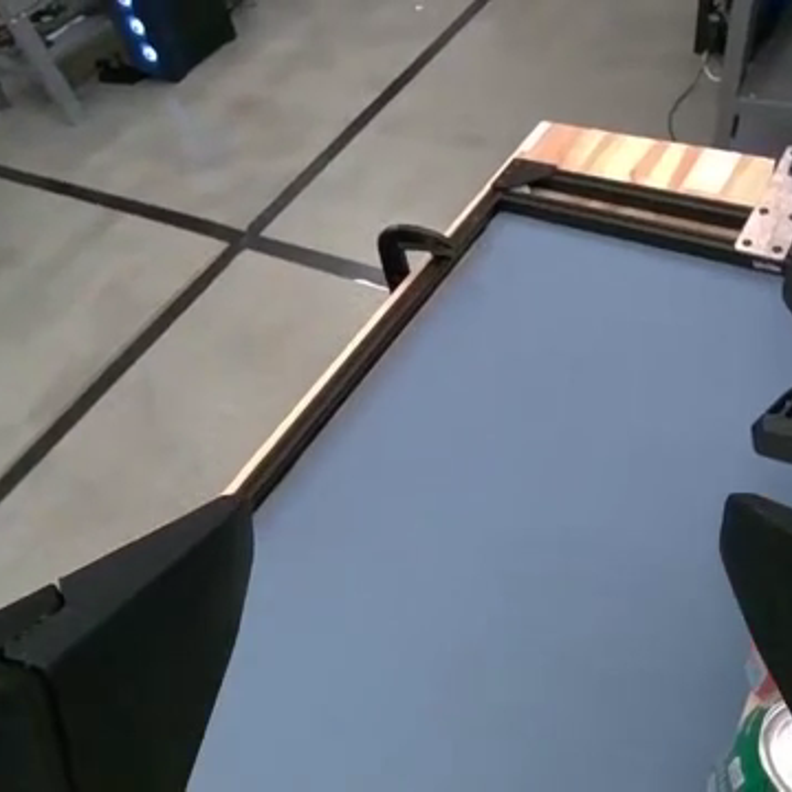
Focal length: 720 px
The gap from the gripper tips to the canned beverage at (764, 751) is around 11.9 inches.
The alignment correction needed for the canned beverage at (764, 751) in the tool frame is 5.9 inches right and 8.3 inches down.
